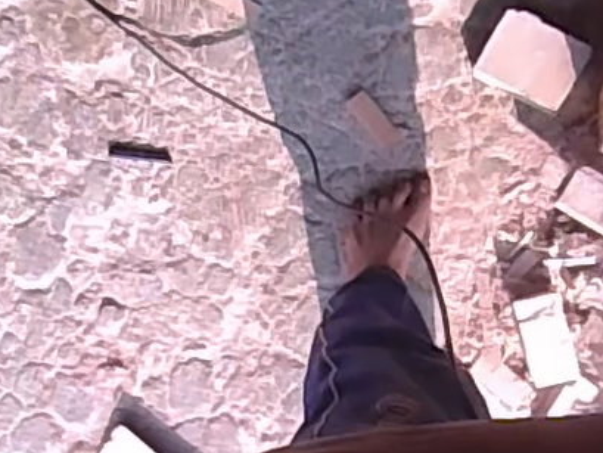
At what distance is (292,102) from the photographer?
4.181ft

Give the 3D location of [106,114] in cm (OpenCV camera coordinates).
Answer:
(-28.6, -16.5, 131.2)

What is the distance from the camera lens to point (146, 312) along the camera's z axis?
1285 mm

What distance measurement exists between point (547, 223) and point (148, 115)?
1.900 ft

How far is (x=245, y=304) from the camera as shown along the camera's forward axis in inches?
49.86

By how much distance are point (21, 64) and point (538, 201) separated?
0.775 meters

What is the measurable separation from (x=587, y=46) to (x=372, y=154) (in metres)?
0.310

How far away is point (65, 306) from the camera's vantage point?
1294 mm

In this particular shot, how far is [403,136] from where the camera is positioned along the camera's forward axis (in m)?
1.248

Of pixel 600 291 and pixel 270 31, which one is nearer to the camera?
pixel 600 291

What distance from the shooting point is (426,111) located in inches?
49.14

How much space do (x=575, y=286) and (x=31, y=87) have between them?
0.821m

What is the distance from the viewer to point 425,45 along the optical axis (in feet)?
4.104

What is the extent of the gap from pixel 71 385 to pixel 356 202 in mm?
486

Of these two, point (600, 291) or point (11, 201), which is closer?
point (600, 291)

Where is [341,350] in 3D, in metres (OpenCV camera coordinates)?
(0.038, 0.118, 0.853)

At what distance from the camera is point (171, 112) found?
129.8 cm

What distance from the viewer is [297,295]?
124.7 centimetres

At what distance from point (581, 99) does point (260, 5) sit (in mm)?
463

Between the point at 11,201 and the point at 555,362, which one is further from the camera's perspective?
the point at 11,201

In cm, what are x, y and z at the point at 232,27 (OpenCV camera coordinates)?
(-10.0, -28.7, 129.5)
